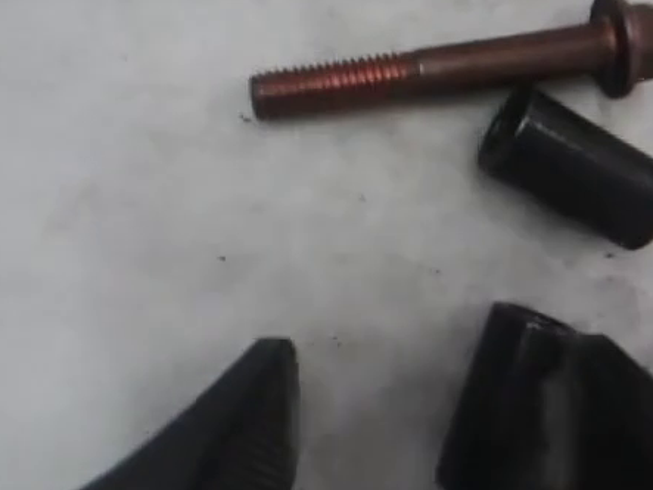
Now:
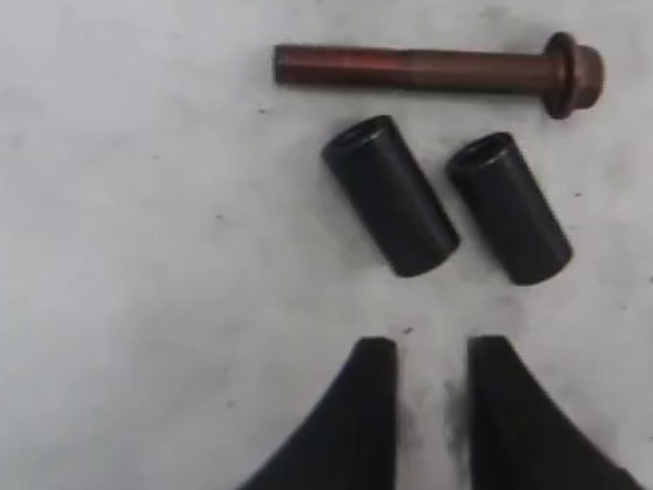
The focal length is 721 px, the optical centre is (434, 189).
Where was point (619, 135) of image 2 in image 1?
out of view
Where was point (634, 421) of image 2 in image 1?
out of view
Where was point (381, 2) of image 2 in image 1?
out of view
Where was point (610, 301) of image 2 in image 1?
out of view
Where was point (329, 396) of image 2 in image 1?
on the gripper
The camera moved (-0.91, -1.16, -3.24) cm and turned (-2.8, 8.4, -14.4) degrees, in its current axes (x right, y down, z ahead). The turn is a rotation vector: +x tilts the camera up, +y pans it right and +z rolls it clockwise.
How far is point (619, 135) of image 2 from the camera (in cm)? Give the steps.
Same point in image 1: out of view, so can't triangulate
Estimated depth ~ 18.7 cm
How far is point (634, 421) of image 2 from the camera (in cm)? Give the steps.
Same point in image 1: out of view, so can't triangulate
Estimated depth ~ 20.5 cm
